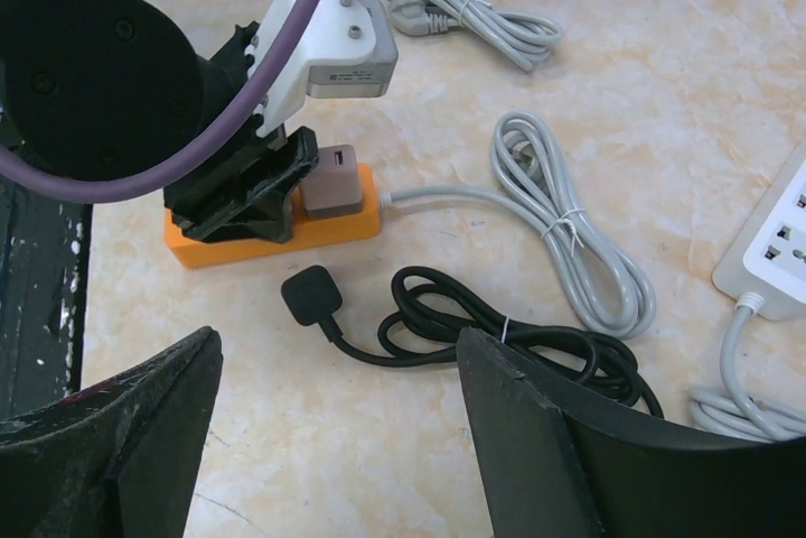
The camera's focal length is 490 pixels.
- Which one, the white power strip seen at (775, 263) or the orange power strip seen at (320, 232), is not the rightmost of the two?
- the orange power strip
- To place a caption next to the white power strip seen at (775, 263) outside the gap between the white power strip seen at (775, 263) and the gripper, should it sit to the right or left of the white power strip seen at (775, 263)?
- right
